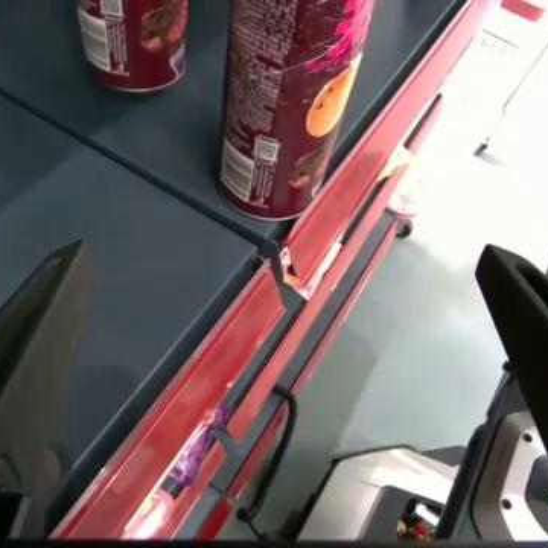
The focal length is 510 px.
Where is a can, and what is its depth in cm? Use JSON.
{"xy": [297, 40], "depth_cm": 21.7}
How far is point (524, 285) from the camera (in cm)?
11.1
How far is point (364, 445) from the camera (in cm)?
118.9
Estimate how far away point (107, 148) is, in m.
0.325
